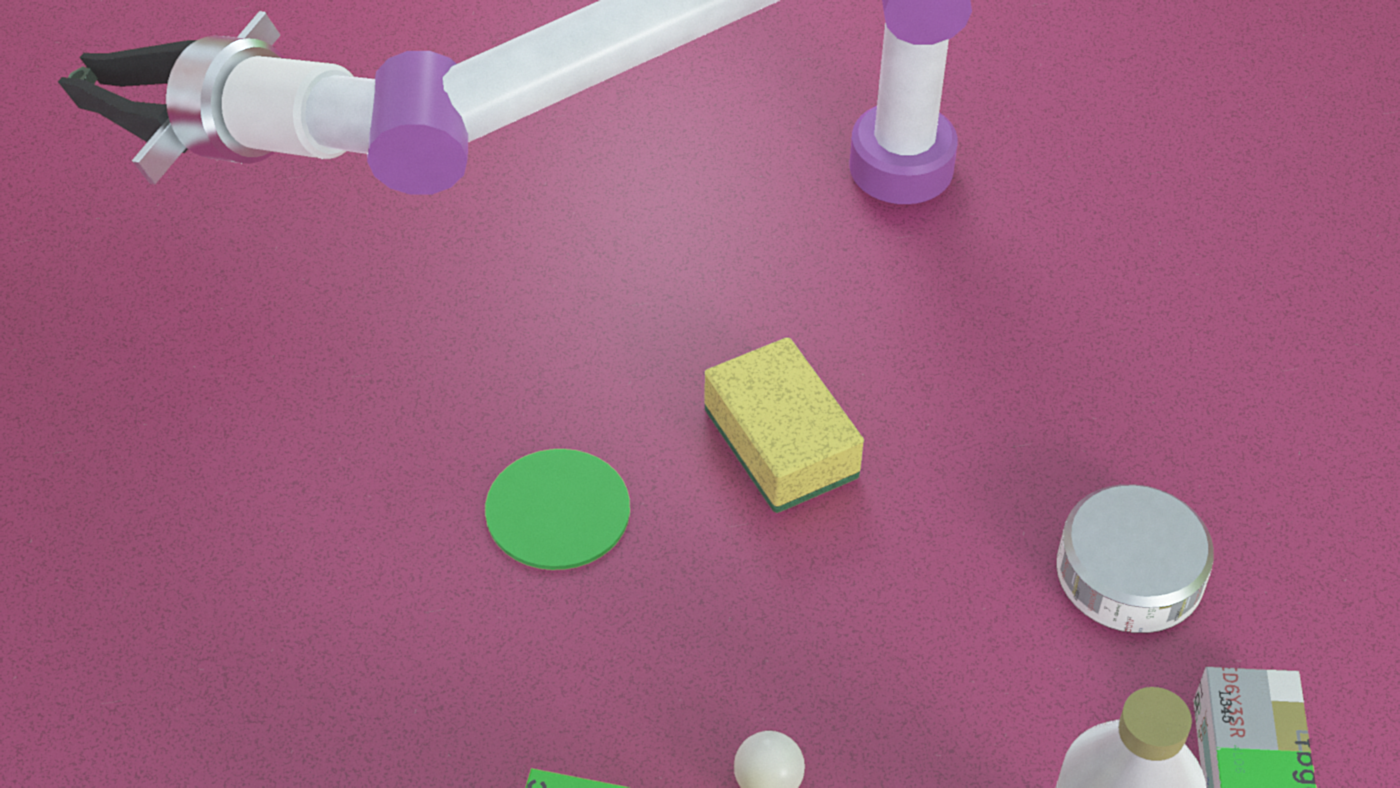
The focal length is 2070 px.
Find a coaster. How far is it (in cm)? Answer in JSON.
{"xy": [557, 509], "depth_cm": 122.4}
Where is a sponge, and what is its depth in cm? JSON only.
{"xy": [782, 424], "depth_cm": 122.3}
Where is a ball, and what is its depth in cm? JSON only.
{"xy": [769, 762], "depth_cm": 108.4}
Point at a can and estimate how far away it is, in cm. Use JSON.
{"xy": [1134, 558], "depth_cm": 116.8}
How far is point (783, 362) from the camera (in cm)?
125.3
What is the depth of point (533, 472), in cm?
124.2
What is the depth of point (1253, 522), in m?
1.227
